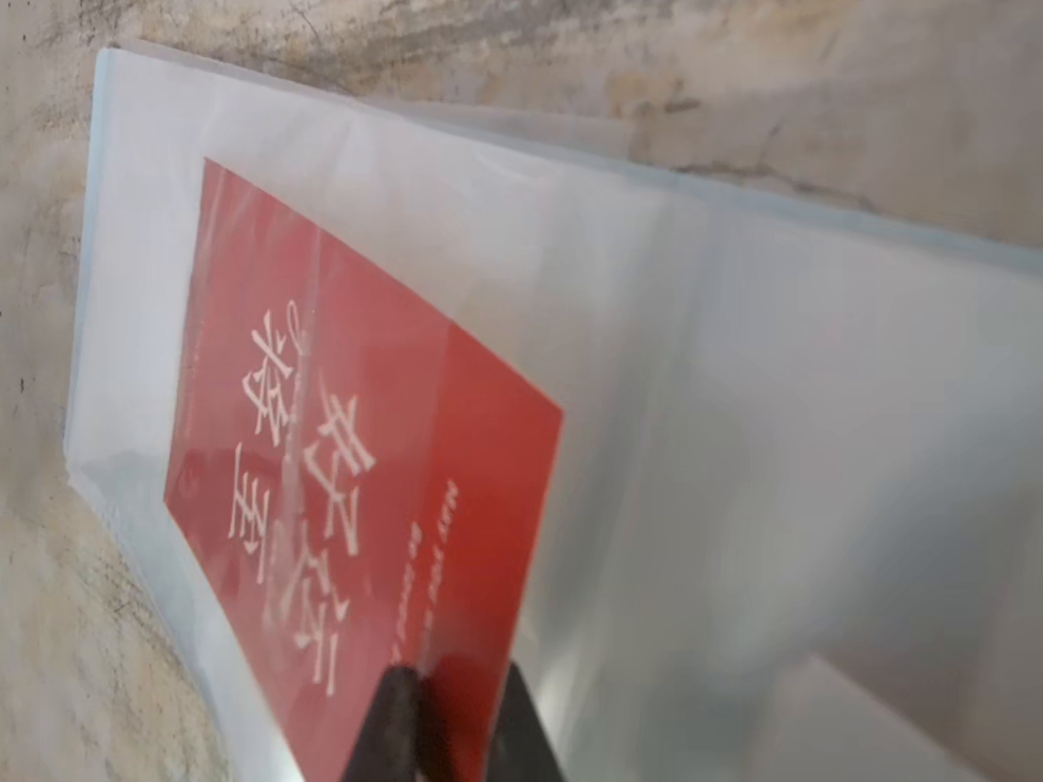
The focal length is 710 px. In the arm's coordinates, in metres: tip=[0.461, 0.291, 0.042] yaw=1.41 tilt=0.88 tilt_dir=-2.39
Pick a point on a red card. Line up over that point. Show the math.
Red card: at (348, 572)
Where the gripper would land: (570, 649)
Gap right in the picture ≈ -0.031 m
Gap up in the picture ≈ 0.009 m
Picture right, in the arm's axes = (cos(yaw), sin(yaw)) = (cos(1.41), sin(1.41)) = (0.160, 0.987)
Picture up, in the arm's axes = (-sin(yaw), cos(yaw)) = (-0.987, 0.160)
Move = gap right × picture right + gap up × picture up = -0.031 × (0.160, 0.987) + 0.009 × (-0.987, 0.160) = (-0.014, -0.029) m
Goal = tip + move = (0.461, 0.291) + (-0.014, -0.029) = (0.447, 0.262) m
Length of the move = √((-0.014)² + (-0.029)²) = 0.032 m
Lined up before moving (within 0.02 m)? 0.032 ≥ 0.02, so no
